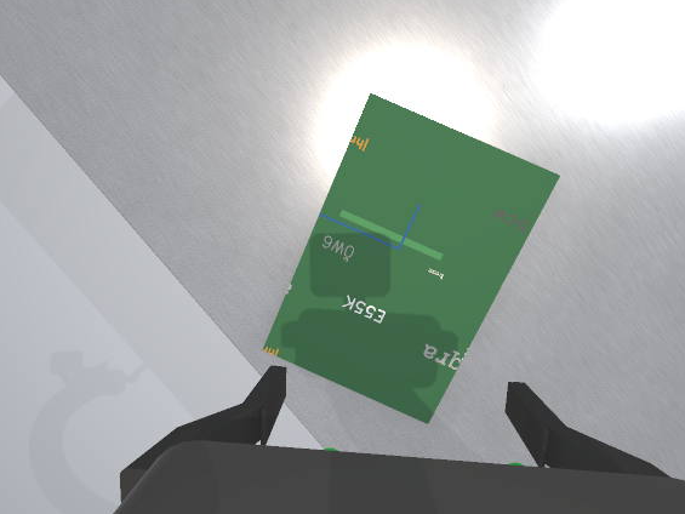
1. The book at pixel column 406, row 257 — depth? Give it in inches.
12.5 inches.
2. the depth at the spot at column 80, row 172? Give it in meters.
1.237 meters.
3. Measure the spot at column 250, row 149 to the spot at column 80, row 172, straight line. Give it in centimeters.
121.4 centimeters.
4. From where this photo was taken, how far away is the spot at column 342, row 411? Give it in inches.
14.1 inches.
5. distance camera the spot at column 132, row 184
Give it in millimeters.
338 millimeters.
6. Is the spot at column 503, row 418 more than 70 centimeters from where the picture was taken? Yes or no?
No.
